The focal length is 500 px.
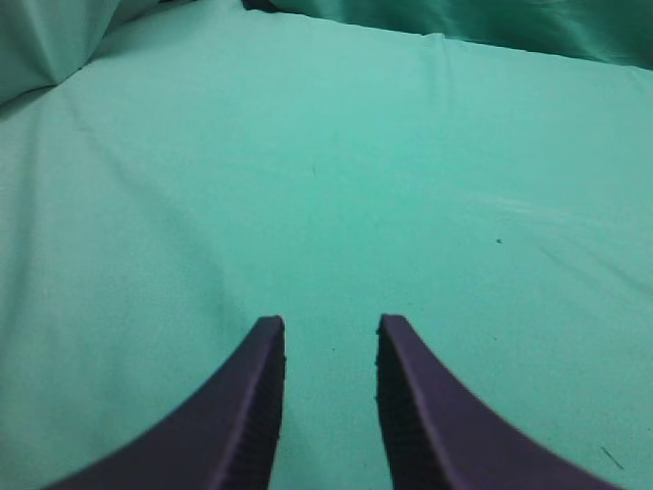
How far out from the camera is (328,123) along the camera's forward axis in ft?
1.477

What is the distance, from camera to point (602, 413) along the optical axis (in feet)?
0.841

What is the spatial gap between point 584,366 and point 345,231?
16.3 centimetres

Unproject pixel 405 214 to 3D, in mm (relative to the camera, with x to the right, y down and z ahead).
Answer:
(57, -10, 364)

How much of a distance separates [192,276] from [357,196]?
5.37 inches

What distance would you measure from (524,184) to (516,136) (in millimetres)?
72

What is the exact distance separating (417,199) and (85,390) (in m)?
0.250

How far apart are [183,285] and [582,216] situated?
29.3 cm

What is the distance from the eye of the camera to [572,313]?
12.12 inches

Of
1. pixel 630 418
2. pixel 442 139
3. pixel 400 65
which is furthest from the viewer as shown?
pixel 400 65

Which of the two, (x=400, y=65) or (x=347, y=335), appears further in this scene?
(x=400, y=65)

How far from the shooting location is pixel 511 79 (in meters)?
0.550

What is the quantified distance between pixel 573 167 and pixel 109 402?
39.1 centimetres

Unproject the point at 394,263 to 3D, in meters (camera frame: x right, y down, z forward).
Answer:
(0.044, 0.023, 0.328)

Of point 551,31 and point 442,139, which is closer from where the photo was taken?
point 442,139

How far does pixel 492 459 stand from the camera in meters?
0.066

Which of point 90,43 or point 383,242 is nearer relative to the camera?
point 383,242

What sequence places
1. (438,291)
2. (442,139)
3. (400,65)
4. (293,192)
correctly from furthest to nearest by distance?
1. (400,65)
2. (442,139)
3. (293,192)
4. (438,291)

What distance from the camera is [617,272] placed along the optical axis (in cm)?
33.8

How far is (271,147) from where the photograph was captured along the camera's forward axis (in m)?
0.415

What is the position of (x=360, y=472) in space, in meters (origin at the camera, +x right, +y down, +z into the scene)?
(0.015, 0.109, 0.226)

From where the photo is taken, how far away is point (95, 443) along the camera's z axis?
0.228m

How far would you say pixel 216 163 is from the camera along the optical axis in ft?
1.288
